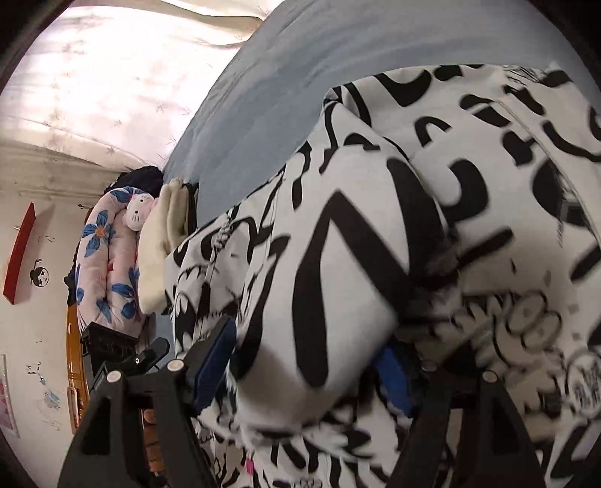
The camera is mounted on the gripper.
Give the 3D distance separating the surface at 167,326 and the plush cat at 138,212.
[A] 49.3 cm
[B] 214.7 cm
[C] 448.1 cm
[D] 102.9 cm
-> A
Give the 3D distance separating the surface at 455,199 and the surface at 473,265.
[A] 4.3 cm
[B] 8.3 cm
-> A
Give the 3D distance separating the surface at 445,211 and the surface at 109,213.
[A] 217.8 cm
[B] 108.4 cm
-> B
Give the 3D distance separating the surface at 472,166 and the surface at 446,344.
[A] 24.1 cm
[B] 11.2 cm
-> B
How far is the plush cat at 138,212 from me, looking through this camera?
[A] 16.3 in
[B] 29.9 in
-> B
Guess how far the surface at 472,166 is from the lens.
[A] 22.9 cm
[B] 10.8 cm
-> B
